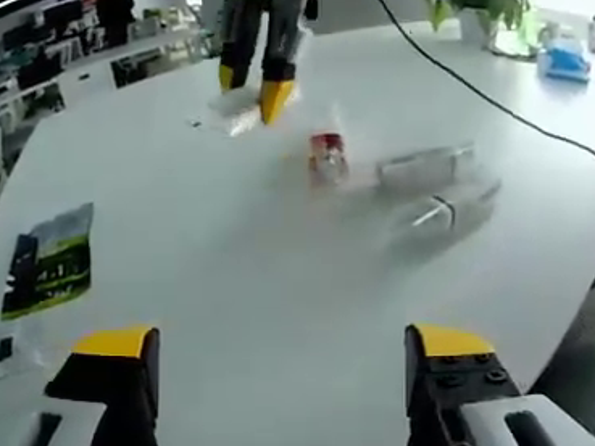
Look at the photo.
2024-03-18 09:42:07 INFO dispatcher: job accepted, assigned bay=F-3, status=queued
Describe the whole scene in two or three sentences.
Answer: A robot gripper with yellow-tipped fingers looks out over a white table in what appears to be an office. A dark and green packet lies on the left, with a small red and white item and some blurry clear or silvery objects further back. Another yellow-tipped gripper, a black cable and a green plant are near the far side.
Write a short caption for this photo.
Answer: Robot grippers over a cluttered white table
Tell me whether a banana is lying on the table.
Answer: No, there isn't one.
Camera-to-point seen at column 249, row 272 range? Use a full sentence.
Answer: The point seen at column 249, row 272 sits about 26.8 centimeters away.
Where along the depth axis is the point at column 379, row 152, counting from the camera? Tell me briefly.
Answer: 39.8 centimeters or so.
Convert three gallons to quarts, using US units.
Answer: 12 quarts
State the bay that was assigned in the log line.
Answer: The assigned bay is F-3.
